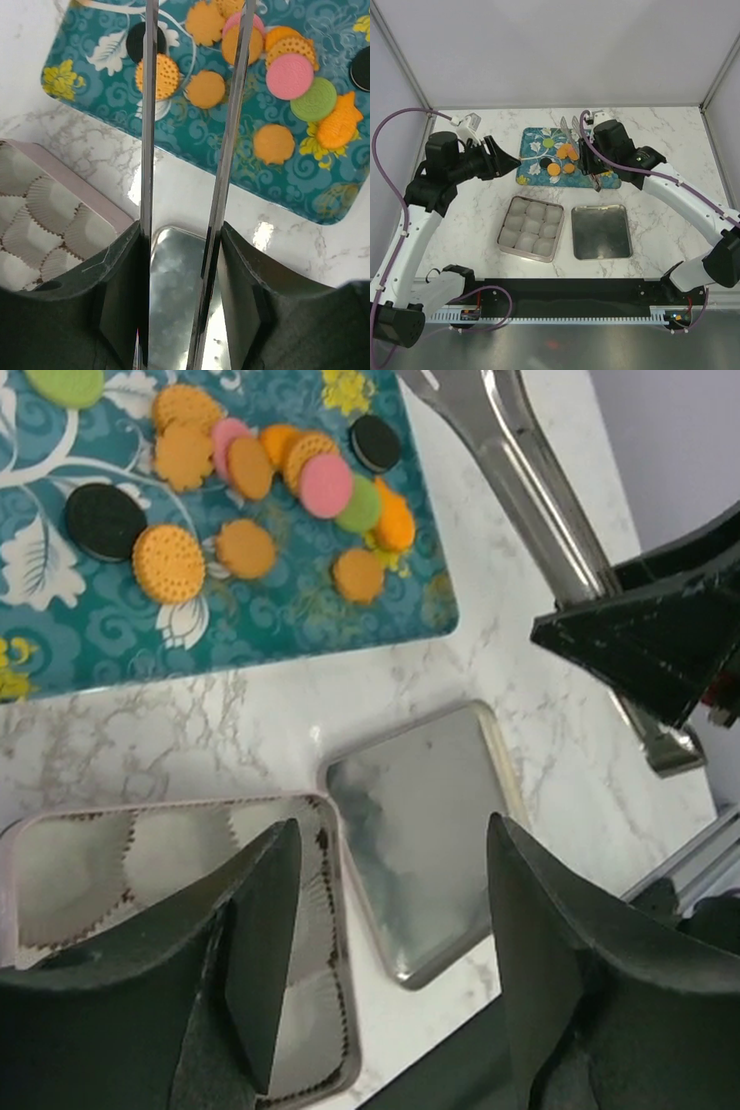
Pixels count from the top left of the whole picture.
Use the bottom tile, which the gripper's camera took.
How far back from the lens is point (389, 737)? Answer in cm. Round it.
About 51 cm from the camera.
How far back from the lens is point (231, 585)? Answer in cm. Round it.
About 45 cm from the camera.
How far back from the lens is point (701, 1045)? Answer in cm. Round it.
About 5 cm from the camera.
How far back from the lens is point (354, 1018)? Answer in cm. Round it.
About 40 cm from the camera.
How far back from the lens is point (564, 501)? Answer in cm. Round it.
About 28 cm from the camera.
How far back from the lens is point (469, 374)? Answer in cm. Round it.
About 26 cm from the camera.
